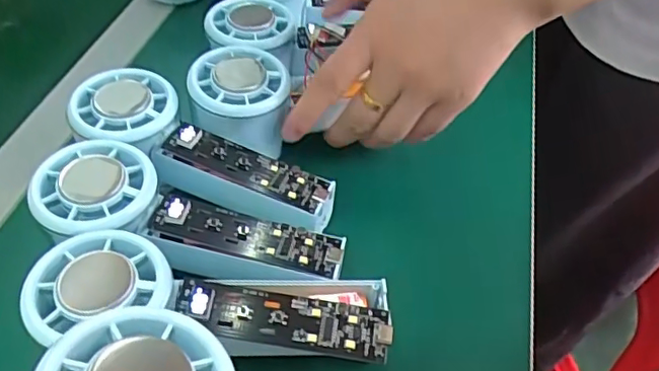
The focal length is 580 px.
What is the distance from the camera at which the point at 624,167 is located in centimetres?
53.5

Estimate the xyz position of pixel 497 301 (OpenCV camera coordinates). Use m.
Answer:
(0.145, 0.100, 0.499)

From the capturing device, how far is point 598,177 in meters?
0.552

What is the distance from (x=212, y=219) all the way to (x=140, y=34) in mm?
287

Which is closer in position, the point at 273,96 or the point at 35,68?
the point at 273,96

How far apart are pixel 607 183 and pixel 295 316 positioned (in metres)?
0.418

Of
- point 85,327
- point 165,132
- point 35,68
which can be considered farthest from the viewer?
point 35,68

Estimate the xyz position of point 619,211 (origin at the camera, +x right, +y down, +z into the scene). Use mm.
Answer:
(292, 26, 581)

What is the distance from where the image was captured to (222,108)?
0.311 metres

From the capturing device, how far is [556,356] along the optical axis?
0.819 m

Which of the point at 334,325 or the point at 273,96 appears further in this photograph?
the point at 273,96

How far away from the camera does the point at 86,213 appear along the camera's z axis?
0.884 feet

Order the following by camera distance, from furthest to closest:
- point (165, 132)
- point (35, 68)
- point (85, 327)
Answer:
point (35, 68)
point (165, 132)
point (85, 327)

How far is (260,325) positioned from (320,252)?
4.9cm

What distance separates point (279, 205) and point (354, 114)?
0.220 ft

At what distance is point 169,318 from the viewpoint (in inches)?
7.50

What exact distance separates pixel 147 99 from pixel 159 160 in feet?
0.110

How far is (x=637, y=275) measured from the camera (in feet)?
2.047

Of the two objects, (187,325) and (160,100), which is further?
(160,100)

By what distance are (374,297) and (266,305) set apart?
0.053 metres

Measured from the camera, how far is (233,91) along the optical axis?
318 mm

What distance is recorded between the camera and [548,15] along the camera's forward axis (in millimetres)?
293

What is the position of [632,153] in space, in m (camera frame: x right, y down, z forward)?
(0.272, -0.029, 0.519)
